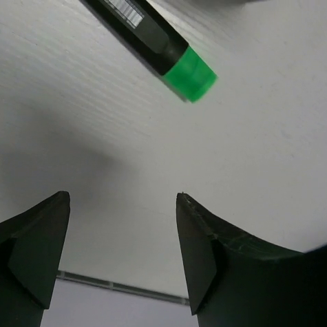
left/right distance from the fingertips to the green-capped marker near x=153, y=48
right 1.9 centimeters
If we only count the gripper's forward direction, how far is the green-capped marker near x=153, y=48 from the fingertips?
A. 4.0 centimeters
B. 8.8 centimeters
B. 8.8 centimeters
